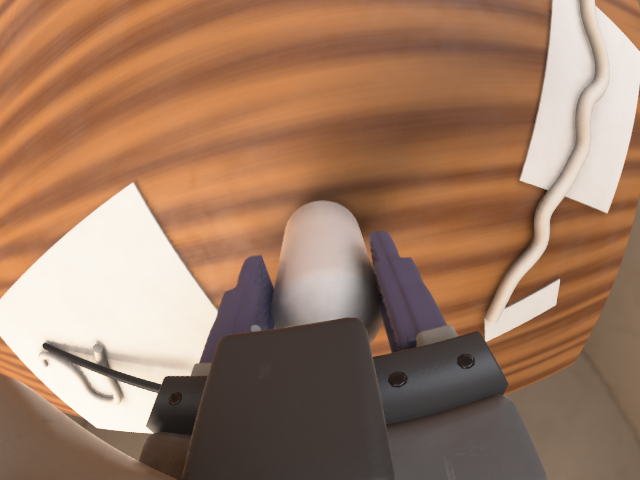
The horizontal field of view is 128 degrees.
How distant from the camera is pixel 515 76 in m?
0.174

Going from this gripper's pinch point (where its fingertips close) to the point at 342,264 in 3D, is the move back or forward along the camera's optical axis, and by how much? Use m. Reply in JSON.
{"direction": "back", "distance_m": 0.019}

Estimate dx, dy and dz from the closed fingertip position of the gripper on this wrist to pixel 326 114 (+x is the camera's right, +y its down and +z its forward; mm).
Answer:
(5, -104, 36)

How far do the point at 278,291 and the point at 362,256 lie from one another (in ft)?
0.166

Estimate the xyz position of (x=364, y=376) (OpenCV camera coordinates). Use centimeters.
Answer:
(0.7, 2.2, 4.2)

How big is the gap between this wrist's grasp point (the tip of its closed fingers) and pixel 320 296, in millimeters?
34

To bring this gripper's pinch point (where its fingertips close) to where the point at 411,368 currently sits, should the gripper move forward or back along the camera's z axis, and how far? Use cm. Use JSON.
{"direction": "back", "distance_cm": 9.4}

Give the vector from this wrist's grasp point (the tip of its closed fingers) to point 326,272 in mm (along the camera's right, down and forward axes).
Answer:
(3, 1, -26)

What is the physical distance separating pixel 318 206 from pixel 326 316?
0.102m

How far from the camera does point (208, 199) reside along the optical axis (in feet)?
0.728

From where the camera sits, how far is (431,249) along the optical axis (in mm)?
249

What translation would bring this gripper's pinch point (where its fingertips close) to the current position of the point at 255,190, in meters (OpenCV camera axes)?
(-0.051, -0.053, 0.062)

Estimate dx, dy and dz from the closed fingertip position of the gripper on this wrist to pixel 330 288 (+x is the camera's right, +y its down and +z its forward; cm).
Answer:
(0.5, 0.8, -3.1)

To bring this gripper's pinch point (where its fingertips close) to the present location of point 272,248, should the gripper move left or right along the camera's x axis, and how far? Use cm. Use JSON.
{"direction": "left", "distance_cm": 4.1}

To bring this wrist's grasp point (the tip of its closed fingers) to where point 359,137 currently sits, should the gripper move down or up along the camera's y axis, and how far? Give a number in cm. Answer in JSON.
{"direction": "up", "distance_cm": 9.0}

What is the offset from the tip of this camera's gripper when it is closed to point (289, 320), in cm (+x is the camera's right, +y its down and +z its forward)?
(-1.4, 2.3, -3.0)

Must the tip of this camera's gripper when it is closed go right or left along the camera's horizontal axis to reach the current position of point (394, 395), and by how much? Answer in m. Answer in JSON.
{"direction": "right", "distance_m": 0.017}

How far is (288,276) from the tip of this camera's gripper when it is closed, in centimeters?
2.3

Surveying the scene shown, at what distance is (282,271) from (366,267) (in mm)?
45

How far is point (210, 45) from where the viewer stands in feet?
0.541
